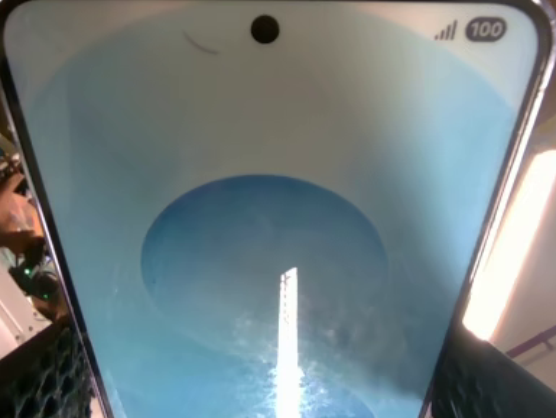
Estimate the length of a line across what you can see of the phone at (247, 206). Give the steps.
Real span ~ 7.2 cm
Edge pixels: (41, 206), (501, 206)
Span in the image = 501 - 41 = 460 px
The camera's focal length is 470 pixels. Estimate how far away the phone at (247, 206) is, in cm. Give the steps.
Depth = focal length * real span / span in the image = 470 * 7.2 / 460 = 7.4 cm
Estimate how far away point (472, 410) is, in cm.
7.6
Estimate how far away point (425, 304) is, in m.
0.082
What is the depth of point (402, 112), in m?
0.066
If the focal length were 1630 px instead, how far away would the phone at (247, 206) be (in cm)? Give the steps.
Depth = focal length * real span / span in the image = 1630 * 7.2 / 460 = 25.5 cm
